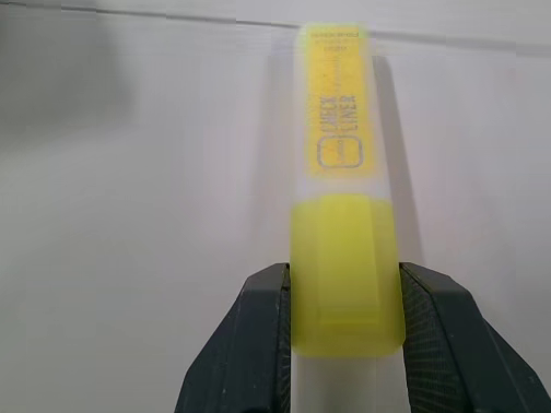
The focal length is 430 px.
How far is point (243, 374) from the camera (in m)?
0.063
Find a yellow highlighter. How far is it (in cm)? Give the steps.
Position in the image: (338, 172)
Edge pixels: (297, 192), (390, 190)
Span in the image = √((390 − 297)² + (192 − 190)²) = 93 px
True span ≈ 2.2 cm
Depth = focal length × true span / span in the image = 430 × 2.2 / 93 = 10.2 cm
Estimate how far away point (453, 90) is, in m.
0.157
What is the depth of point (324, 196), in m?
0.099
